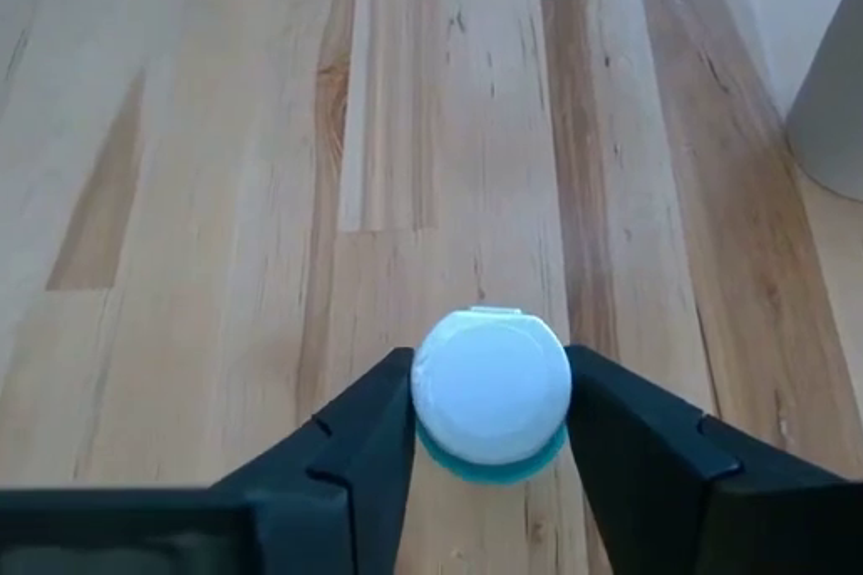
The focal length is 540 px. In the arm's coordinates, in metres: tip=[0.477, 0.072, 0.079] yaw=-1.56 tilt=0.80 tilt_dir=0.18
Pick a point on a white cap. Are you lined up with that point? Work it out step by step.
White cap: at (490, 376)
Going straight down, the gripper lands at: (498, 364)
Error right in the image ≈ 0.001 m
Error up in the image ≈ -0.006 m
Image right, in the arm's axes = (cos(yaw), sin(yaw)) = (cos(-1.56), sin(-1.56)) = (0.011, -1.000)
Image up, in the arm's axes = (-sin(yaw), cos(yaw)) = (1.000, 0.011)
Move = error right × image right + error up × image up = 0.001 × (0.011, -1.000) + (-0.006) × (1.000, 0.011) = (-0.006, -0.001) m
New position = tip + move = (0.477, 0.072) + (-0.006, -0.001) = (0.471, 0.071) m
Distance to move = √((-0.006)² + (-0.001)²) = 0.006 m
Lined up (within 0.02 m)? 0.006 < 0.02, so yes
